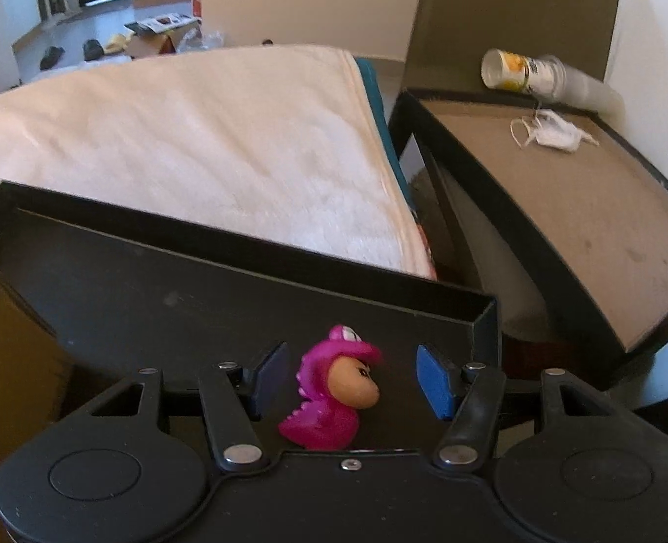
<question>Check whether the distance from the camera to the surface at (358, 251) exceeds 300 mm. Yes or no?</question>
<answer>no</answer>
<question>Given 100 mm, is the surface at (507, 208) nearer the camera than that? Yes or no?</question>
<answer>no</answer>
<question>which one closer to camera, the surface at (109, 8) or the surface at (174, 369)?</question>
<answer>the surface at (174, 369)</answer>
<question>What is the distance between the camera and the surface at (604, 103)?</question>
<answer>approximately 417 mm</answer>
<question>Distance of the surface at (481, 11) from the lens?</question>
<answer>approximately 373 mm</answer>
